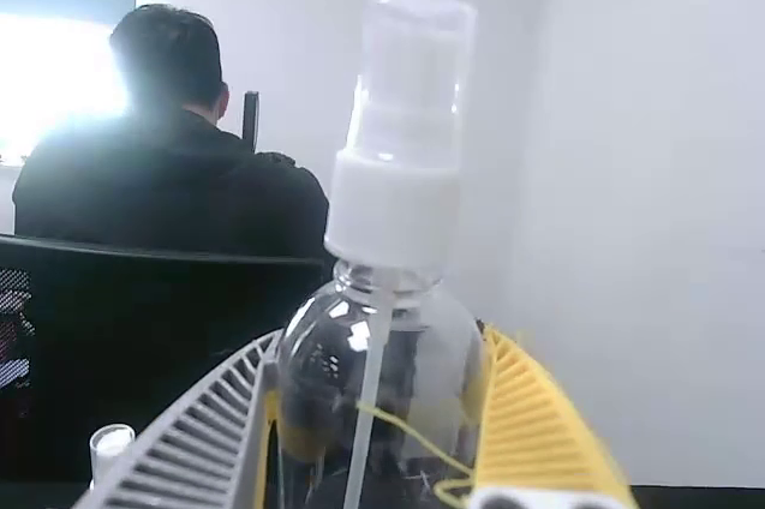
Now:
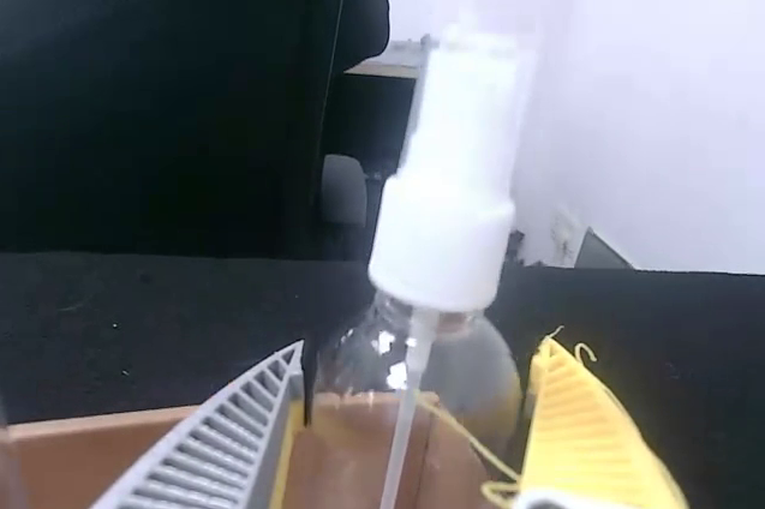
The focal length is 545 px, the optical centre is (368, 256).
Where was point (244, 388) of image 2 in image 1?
on the gripper
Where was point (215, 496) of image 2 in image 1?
on the gripper
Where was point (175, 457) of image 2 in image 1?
on the gripper
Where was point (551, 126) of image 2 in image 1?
hidden
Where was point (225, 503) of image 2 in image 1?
on the gripper
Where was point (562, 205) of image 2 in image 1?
hidden
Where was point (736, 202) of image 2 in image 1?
[656, 458]
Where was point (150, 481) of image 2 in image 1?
on the gripper
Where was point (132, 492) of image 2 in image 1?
on the gripper
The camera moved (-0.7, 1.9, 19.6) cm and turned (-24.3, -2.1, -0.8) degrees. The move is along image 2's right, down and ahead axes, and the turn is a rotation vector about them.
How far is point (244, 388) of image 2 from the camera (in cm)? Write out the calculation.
Match in image 1: it moves with the camera, so can't triangulate
Depth ≈ 10.5 cm
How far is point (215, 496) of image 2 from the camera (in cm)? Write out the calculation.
Match in image 1: it moves with the camera, so can't triangulate
Depth ≈ 8.2 cm
